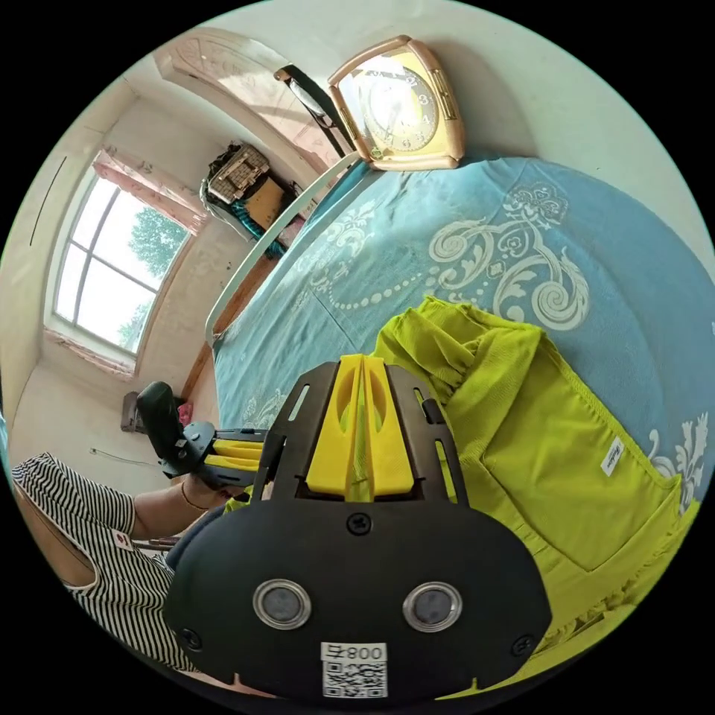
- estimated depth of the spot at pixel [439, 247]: 336 mm
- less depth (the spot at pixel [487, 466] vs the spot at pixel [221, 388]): the spot at pixel [487, 466]
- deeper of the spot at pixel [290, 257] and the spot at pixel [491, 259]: the spot at pixel [290, 257]
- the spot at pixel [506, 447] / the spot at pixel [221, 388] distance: 823 mm
